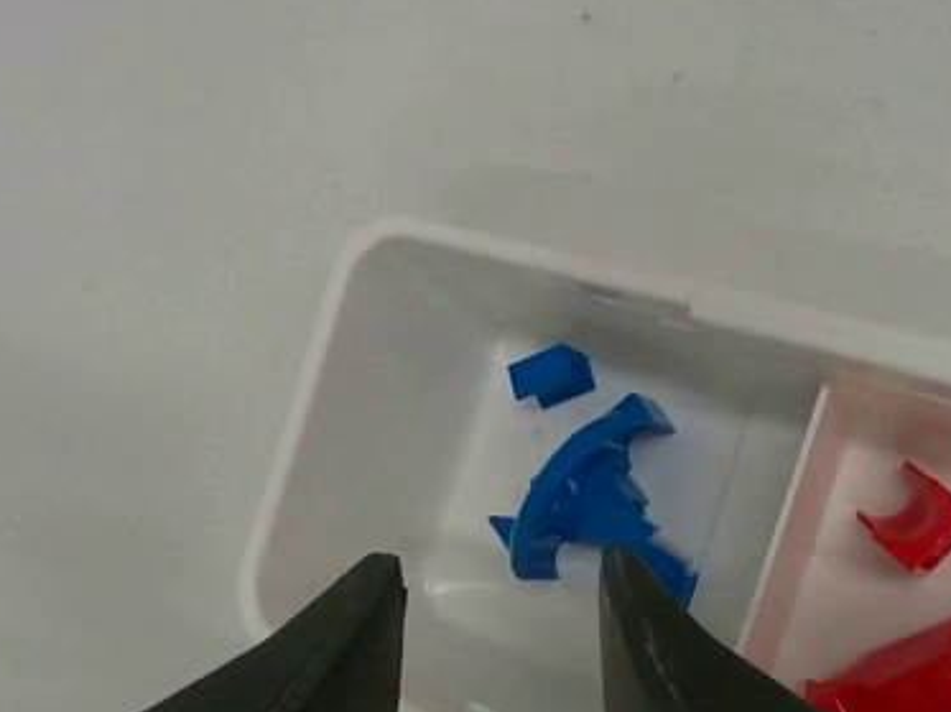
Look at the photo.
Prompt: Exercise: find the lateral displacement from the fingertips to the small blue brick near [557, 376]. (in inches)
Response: Measured left/right from the fingertips, the small blue brick near [557, 376] sits 0.4 inches to the right.

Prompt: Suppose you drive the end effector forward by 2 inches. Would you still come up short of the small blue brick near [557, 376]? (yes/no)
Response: Yes.

